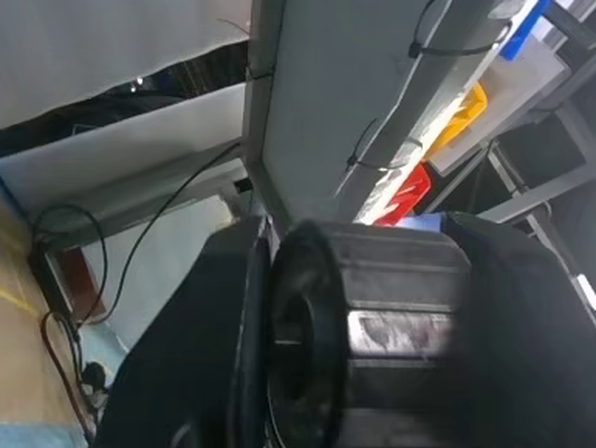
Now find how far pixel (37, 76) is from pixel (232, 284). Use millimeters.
I'd say 771 mm.

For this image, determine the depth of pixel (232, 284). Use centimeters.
Depth: 7.4 cm.

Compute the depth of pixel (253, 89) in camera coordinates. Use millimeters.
The depth is 594 mm.

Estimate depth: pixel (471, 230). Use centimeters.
8.4 cm or so.

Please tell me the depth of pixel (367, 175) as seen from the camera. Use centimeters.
About 46.2 cm from the camera.

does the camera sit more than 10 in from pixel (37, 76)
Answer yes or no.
yes

